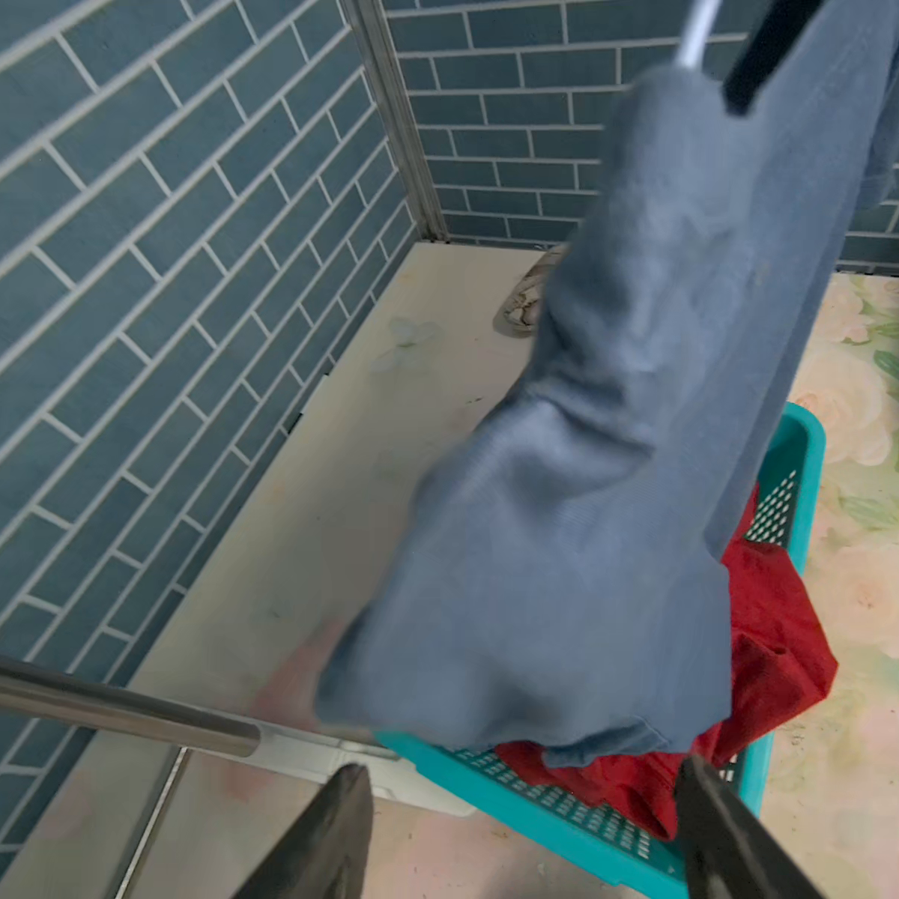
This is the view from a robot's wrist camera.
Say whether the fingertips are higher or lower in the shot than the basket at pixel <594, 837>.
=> higher
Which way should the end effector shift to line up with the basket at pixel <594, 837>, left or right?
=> right
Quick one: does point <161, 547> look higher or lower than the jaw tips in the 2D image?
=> higher
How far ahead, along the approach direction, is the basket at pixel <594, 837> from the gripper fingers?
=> approx. 108 mm
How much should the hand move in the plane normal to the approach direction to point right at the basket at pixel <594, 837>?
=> right by 42 mm and down by 211 mm
